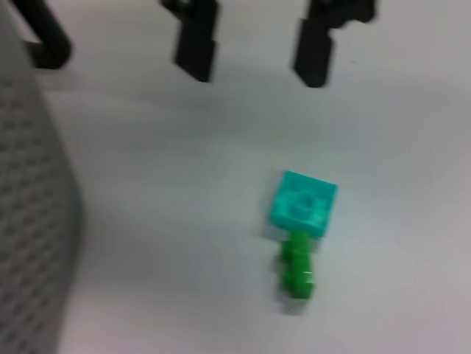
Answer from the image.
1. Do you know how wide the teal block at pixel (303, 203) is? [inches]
roughly 1.2 inches
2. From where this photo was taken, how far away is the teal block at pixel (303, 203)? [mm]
roughly 251 millimeters
